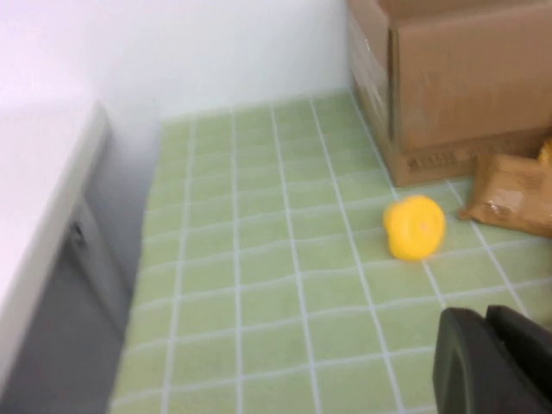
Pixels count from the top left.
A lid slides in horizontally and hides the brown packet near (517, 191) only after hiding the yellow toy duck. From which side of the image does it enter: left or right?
Left.
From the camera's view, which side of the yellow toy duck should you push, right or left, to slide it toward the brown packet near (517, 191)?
Left.
